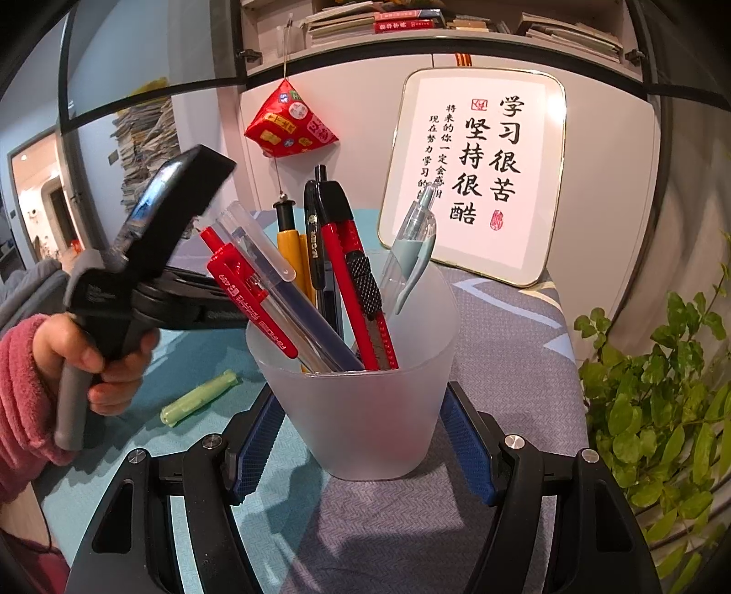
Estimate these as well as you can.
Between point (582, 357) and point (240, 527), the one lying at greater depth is point (582, 357).
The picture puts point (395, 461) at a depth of 112 millimeters.
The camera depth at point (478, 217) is 252 millimeters.
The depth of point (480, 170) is 240 millimeters.
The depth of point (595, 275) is 519 millimeters.
